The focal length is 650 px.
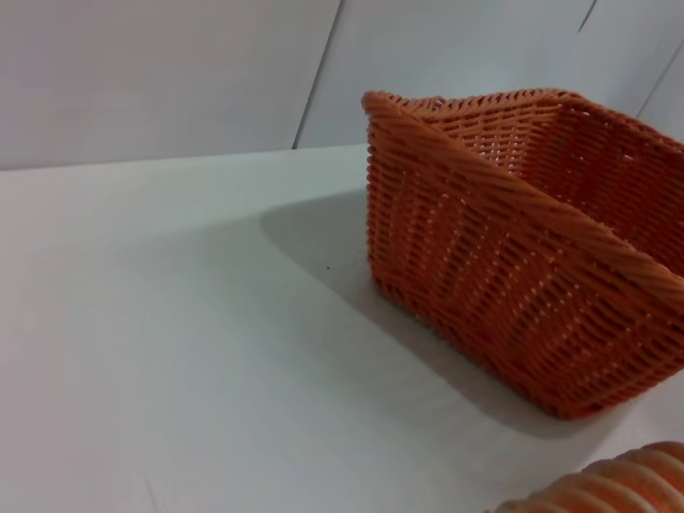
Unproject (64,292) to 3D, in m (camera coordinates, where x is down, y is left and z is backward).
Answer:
(0.014, 0.112, -0.273)

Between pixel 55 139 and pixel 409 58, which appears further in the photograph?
pixel 409 58

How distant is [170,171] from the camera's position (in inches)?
15.67

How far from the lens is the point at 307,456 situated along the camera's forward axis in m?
0.241

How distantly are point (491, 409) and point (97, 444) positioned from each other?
17.4 centimetres

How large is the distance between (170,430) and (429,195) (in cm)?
15.2

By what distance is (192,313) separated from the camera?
28.9cm

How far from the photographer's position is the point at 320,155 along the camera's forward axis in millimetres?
505

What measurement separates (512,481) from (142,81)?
280 mm

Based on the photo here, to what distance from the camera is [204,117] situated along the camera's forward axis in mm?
414

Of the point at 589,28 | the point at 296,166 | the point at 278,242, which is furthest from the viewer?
the point at 589,28

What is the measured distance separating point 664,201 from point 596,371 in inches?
9.74

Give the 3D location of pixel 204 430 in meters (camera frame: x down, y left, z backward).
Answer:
(0.062, 0.047, -0.235)

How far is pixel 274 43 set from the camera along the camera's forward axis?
42.1 centimetres

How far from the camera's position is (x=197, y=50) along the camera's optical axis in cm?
38.1

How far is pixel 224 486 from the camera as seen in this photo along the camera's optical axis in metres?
0.219

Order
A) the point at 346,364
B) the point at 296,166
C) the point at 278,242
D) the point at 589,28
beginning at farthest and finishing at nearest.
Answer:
1. the point at 589,28
2. the point at 296,166
3. the point at 278,242
4. the point at 346,364

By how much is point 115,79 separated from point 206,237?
0.325 ft

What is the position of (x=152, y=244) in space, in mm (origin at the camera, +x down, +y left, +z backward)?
(-8, 91, -325)

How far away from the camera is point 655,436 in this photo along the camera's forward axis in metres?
0.330

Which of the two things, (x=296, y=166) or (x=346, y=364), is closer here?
(x=346, y=364)

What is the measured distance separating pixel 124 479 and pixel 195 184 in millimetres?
219
